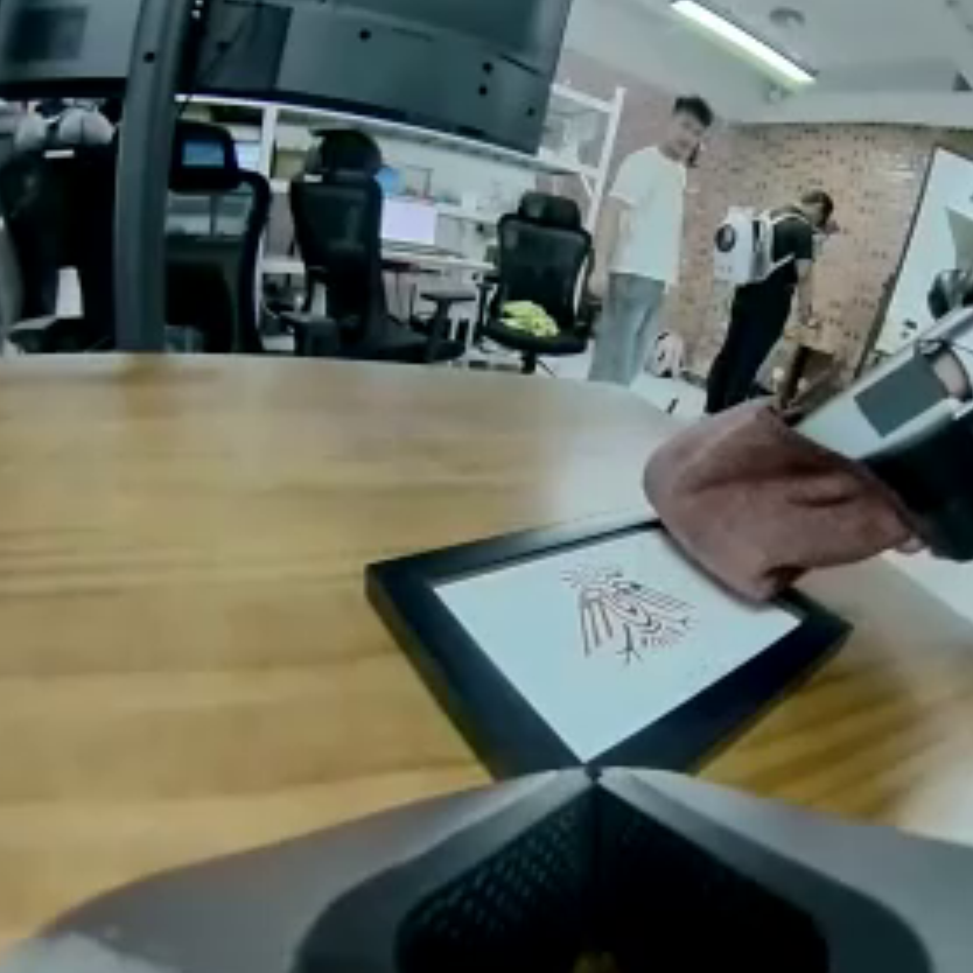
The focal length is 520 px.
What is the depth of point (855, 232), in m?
3.115
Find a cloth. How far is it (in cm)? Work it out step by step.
Pixel: (750, 498)
Edge pixels: (672, 537), (853, 462)
Apparent size = sqrt((853 - 672)^2 + (537 - 462)^2) = 196 px
Physical size: about 7.7 cm
Depth = focal length * physical size / apparent size = 520 * 7.7 / 196 = 20.4 cm
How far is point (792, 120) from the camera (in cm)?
333.6
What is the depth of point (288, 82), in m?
0.444
